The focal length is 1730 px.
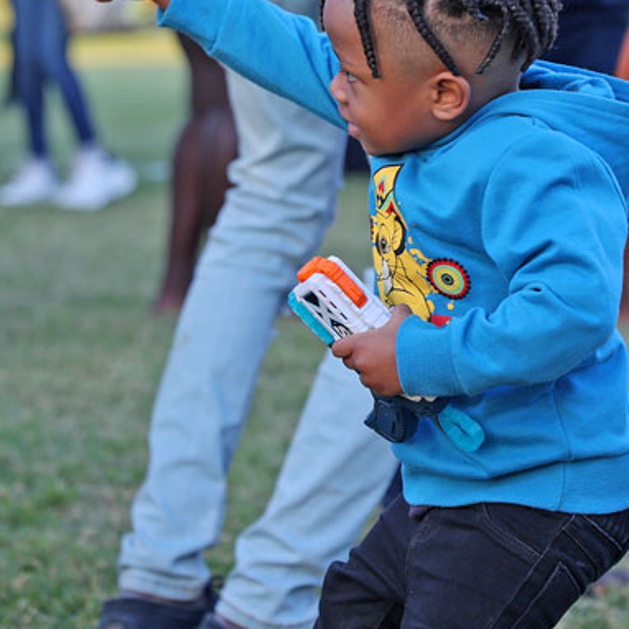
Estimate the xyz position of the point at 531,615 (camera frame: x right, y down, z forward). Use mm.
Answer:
(236, 327, 1877)

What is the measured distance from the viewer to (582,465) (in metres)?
1.86

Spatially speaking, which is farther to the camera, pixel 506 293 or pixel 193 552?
pixel 193 552

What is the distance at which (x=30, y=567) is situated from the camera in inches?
127

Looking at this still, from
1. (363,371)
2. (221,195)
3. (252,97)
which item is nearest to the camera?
(363,371)

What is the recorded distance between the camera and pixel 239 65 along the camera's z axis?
2131mm

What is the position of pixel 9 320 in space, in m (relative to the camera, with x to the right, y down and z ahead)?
(-1.00, 0.02, 5.67)

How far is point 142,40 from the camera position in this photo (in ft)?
84.6

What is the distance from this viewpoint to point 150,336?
17.8 ft

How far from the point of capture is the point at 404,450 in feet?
6.36

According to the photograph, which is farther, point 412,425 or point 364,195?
point 364,195

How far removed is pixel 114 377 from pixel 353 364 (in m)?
3.08

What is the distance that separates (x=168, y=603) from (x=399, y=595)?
90cm

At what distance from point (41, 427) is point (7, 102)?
10.0m

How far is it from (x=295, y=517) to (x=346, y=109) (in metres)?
0.94

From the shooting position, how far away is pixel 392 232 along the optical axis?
6.38 ft

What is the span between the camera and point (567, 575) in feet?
6.16

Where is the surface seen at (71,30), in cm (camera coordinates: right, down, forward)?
(-121, -142, 866)

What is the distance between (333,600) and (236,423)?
81 cm

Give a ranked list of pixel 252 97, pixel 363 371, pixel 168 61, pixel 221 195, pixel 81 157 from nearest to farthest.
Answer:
pixel 363 371 → pixel 252 97 → pixel 221 195 → pixel 81 157 → pixel 168 61

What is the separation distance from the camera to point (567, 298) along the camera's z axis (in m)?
1.71

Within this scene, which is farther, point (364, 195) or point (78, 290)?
point (364, 195)

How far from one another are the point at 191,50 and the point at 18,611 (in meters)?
2.58
